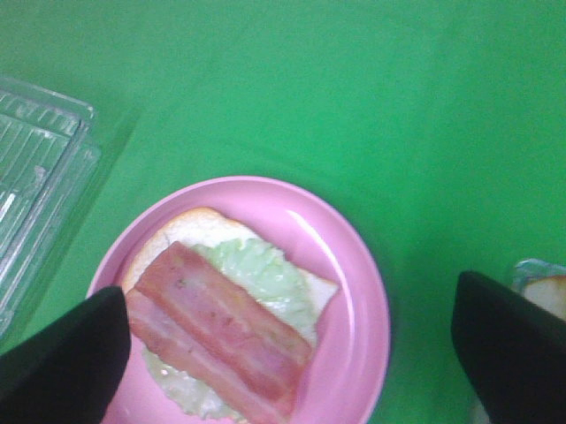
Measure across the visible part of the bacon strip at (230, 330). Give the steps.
Real size ≈ 12.6 cm
Edges: (147, 269), (298, 380)
Size in the image = √((298 - 147)² + (380 - 269)²) = 187 px
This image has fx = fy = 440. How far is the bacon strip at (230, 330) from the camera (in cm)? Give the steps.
Distance from the camera = focal length · real size / size in the image = 440 · 12.6 / 187 = 29.6 cm
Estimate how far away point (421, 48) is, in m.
0.392
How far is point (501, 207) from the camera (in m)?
0.350
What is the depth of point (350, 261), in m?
0.321
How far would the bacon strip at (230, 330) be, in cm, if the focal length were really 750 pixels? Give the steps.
Distance from the camera = focal length · real size / size in the image = 750 · 12.6 / 187 = 50.5 cm
